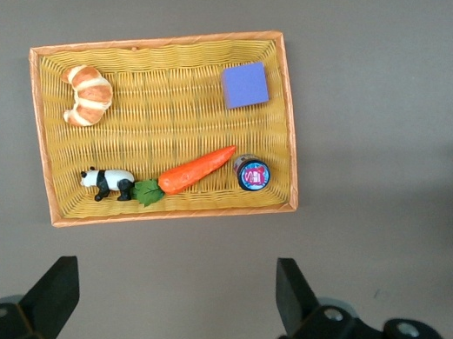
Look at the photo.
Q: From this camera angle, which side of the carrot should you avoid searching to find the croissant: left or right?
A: right
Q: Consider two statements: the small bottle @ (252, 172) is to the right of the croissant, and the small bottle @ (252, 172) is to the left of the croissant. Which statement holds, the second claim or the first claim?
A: the first claim
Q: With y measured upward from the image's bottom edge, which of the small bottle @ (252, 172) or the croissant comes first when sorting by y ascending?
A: the small bottle
